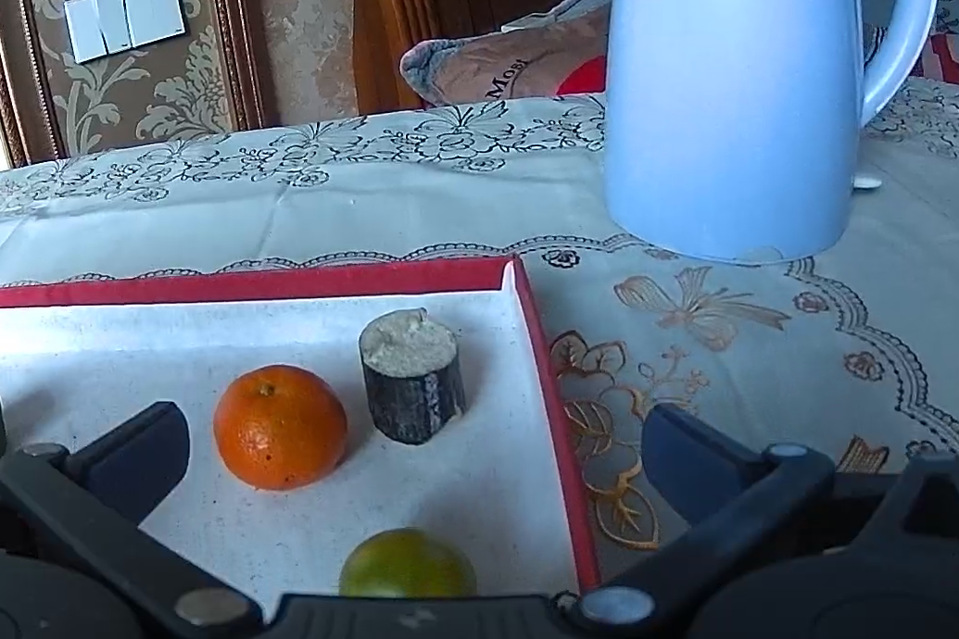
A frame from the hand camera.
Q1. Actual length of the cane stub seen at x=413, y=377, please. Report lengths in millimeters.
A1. roughly 48 mm

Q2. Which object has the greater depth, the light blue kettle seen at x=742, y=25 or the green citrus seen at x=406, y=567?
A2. the light blue kettle

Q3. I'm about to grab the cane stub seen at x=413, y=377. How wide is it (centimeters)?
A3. roughly 3.2 cm

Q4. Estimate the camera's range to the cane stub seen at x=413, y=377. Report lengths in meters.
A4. roughly 0.221 m

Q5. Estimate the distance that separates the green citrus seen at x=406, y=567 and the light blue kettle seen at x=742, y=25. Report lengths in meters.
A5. roughly 0.274 m

